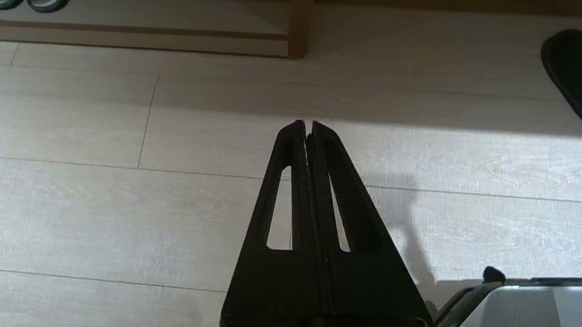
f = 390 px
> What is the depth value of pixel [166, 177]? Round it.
Looks like 70cm.
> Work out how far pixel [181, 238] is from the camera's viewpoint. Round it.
Approximately 67cm.
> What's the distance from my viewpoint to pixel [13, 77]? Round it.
It's 75cm away.
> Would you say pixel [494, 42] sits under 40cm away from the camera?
no
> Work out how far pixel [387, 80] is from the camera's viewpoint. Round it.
Close to 76cm.
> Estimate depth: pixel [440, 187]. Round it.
70cm from the camera.
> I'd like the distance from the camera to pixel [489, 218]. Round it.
That's 69cm.
